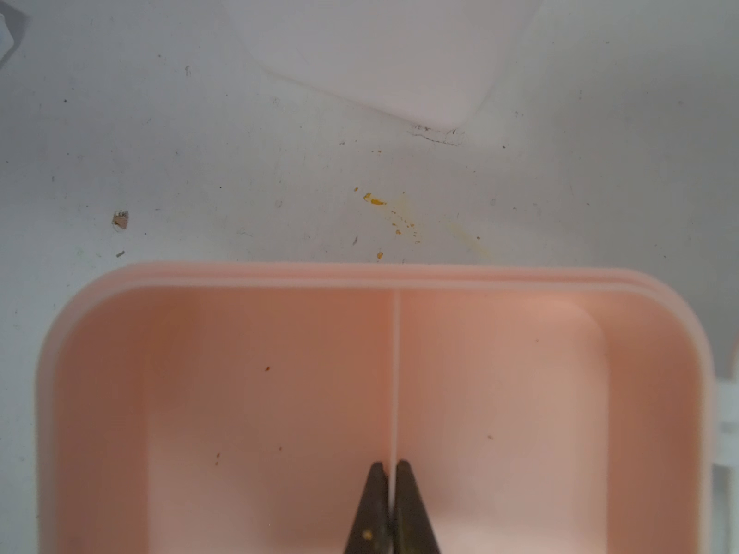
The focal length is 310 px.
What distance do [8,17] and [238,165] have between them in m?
0.161

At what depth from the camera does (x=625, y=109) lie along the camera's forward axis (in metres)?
0.219

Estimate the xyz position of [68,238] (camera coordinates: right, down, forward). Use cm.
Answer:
(-18.7, -2.2, 19.4)

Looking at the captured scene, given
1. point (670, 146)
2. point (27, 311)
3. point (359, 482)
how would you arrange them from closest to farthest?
point (359, 482)
point (27, 311)
point (670, 146)

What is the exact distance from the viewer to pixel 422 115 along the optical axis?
20.9cm

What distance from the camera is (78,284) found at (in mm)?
192

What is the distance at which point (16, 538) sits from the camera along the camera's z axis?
0.594 feet

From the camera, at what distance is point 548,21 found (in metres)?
0.220

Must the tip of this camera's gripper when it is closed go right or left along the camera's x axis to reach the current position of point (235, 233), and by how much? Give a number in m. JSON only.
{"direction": "left", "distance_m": 0.085}

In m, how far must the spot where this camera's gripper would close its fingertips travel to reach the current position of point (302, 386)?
0.033

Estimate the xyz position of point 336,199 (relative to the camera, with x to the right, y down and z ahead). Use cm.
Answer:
(-2.1, -4.6, 20.3)

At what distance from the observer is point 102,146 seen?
199 millimetres

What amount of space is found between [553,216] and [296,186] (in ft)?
0.562

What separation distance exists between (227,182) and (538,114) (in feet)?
0.687

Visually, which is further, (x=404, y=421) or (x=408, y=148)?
(x=408, y=148)

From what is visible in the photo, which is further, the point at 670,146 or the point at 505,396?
the point at 670,146

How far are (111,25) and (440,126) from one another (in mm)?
218

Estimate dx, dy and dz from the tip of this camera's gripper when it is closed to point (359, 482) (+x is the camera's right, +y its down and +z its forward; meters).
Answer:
(-0.004, 0.011, 0.011)

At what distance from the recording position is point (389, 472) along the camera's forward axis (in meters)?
0.100

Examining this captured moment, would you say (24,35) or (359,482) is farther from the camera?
(24,35)

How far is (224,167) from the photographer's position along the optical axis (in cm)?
20.2

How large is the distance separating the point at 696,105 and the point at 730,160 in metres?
0.044

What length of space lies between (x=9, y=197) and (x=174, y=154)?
0.102 meters

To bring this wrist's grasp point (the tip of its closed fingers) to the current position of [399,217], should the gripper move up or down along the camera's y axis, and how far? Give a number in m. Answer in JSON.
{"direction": "up", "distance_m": 0.091}

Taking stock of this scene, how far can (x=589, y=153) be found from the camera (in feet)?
0.706

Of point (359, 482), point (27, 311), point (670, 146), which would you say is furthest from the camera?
point (670, 146)

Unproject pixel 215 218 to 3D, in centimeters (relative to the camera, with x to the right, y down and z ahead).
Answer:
(-9.7, -3.4, 19.9)
